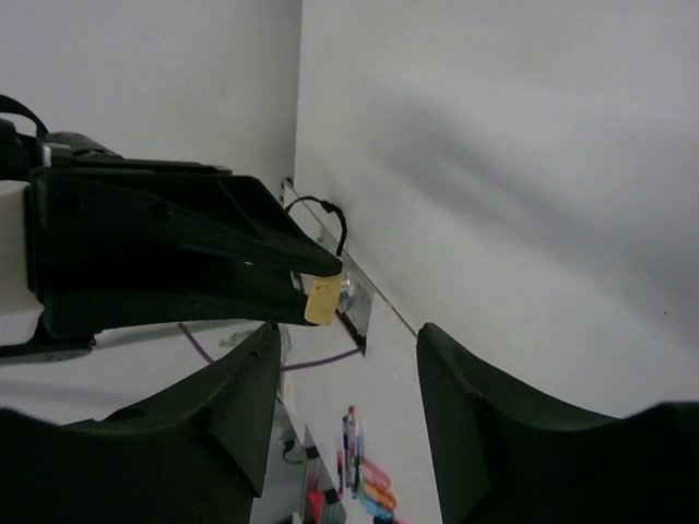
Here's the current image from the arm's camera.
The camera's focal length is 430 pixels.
Question: Which one's further back, point (318,338) or point (559,163)? Format: JSON
Answer: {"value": "point (318,338)"}

Question: How far away from the viewer does point (535,328) sit? Measure in centimetres. Format: JSON
Answer: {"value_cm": 36.2}

Question: Estimate the camera's range to point (315,317). Measure in centimetres. Format: JSON
Answer: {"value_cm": 19.5}

Question: What's the depth of point (64,42) in this frame? Measure in centimetres. Format: JSON
Answer: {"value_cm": 67.7}

